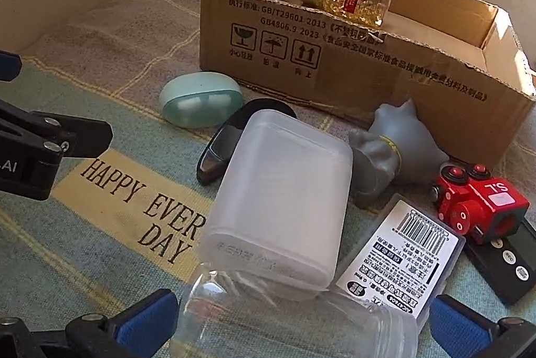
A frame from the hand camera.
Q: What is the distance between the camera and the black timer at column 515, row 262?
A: 22.9 cm.
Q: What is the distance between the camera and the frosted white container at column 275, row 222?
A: 17.3 cm.
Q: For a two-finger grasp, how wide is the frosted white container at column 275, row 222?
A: 6.1 cm.
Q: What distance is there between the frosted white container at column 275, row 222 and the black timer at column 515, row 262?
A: 16.4 cm.
